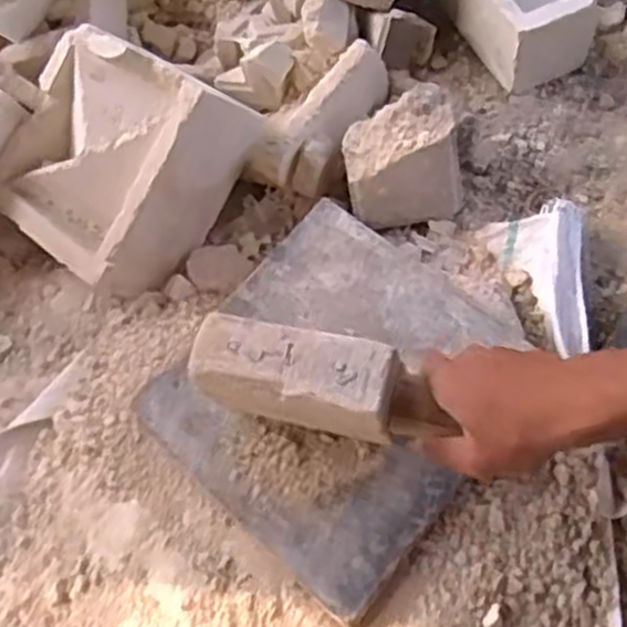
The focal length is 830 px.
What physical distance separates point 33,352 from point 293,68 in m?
0.367

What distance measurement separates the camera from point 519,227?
2.559 feet

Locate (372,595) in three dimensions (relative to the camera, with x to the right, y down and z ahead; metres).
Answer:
(0.044, 0.192, 0.624)

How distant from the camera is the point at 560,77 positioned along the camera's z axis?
85.3 cm

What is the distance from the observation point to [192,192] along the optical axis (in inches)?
30.16

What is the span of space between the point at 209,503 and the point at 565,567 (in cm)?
27.1

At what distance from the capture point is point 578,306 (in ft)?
2.352

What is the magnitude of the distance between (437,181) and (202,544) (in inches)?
14.02

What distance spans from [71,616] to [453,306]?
36.4 centimetres

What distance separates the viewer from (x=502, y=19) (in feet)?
2.593

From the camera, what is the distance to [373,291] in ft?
2.320

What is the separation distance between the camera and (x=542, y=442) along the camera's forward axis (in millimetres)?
519

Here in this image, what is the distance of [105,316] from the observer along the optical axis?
0.806m

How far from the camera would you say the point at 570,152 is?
82.2 cm

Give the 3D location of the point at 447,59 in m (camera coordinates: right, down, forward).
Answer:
(0.151, -0.288, 0.902)

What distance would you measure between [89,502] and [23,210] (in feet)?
0.948

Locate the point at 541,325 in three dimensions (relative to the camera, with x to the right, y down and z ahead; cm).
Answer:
(20.3, 1.0, 73.4)

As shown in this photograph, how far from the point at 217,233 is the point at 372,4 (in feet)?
0.966
